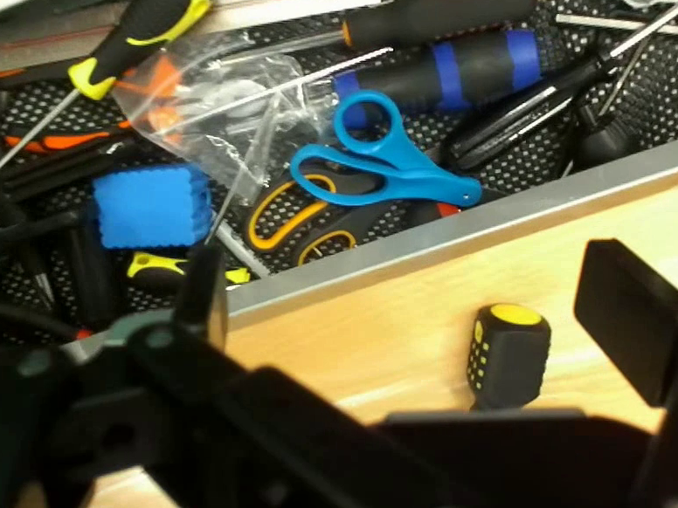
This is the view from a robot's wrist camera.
Seen from the camera, point (332, 419) lies at a depth of 83 mm.
Looking through the camera, the black screwdriver near (509, 357) is about 327 mm away.
The camera sees the bag near (226, 133) at a depth of 416 mm.
Comparing how far point (193, 382) and point (438, 307) are from the camera, the nearer is point (193, 382).
